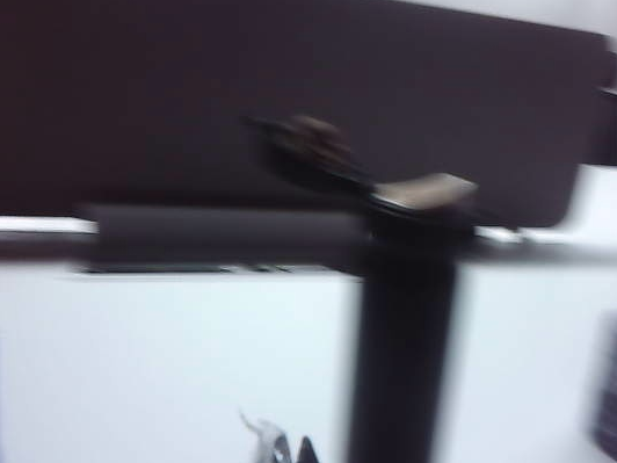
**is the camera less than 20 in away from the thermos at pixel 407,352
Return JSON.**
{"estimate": true}

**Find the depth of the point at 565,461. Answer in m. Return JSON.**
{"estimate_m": 0.39}

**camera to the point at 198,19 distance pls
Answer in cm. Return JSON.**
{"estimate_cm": 67}

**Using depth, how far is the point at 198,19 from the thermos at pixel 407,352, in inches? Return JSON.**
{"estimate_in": 21}

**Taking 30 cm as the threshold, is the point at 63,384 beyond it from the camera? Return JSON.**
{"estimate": true}

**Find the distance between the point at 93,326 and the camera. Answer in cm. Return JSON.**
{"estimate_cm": 52}

